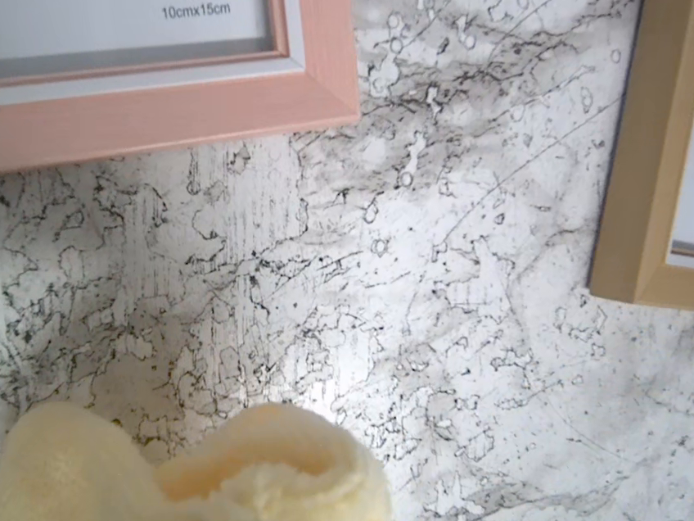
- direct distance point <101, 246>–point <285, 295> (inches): 2.8
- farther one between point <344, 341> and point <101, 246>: point <344, 341>
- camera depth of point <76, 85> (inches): 5.9
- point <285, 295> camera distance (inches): 8.1
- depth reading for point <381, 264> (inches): 8.9
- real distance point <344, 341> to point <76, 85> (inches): 5.2
